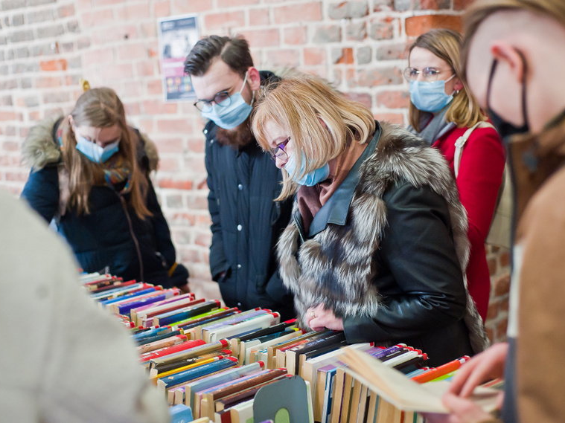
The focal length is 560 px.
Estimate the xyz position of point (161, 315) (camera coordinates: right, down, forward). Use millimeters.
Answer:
(-397, 341, 1831)

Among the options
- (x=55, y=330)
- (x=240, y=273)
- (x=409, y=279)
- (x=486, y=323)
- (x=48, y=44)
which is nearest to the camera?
(x=55, y=330)

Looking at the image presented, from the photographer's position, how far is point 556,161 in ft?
2.35

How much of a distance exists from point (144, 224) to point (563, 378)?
2.33 m

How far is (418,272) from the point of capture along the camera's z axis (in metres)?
1.57

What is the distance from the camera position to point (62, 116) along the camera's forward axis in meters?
2.73

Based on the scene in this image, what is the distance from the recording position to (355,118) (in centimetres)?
177

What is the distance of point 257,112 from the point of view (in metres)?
1.87

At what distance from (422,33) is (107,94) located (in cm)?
144

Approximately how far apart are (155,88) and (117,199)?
1.19 metres

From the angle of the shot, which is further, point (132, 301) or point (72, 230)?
point (72, 230)

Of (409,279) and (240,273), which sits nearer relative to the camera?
(409,279)

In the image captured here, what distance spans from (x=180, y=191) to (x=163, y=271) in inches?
36.3

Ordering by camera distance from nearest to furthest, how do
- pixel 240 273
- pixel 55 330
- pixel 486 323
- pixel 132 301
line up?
pixel 55 330 < pixel 132 301 < pixel 240 273 < pixel 486 323

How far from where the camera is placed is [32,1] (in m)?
4.22

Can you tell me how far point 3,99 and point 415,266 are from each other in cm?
421

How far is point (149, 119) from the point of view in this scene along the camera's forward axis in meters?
3.66

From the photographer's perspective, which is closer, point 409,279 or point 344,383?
point 344,383

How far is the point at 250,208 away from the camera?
7.66 ft

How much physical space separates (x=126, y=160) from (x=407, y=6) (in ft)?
4.82

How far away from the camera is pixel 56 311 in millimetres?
660

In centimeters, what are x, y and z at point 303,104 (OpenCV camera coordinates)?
(7, -34, 177)

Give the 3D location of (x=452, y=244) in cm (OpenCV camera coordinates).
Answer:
(49, 10, 161)
